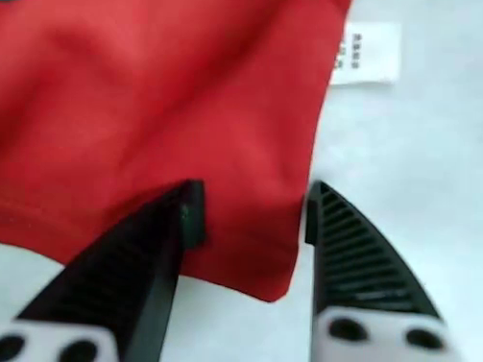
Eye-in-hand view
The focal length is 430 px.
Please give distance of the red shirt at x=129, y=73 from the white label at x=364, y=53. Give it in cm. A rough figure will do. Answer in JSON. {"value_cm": 6}
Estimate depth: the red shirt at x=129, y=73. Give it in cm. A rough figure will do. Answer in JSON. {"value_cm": 11}
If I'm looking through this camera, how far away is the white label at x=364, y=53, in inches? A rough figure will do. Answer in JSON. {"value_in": 4}
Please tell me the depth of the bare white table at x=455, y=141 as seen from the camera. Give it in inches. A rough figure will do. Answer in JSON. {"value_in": 5}
